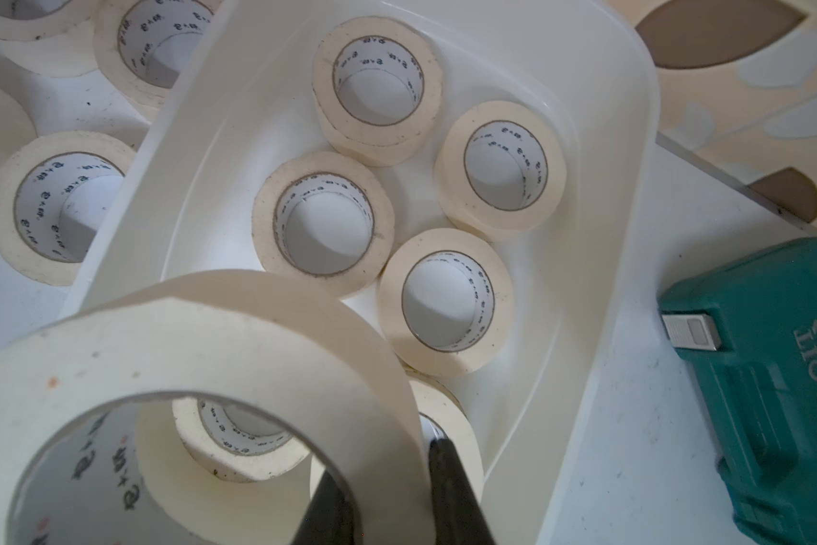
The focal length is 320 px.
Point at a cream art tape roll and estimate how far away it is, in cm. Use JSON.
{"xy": [378, 76], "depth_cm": 32.1}
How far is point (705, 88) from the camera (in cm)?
30.6
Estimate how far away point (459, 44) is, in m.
0.33
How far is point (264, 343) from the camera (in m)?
0.06
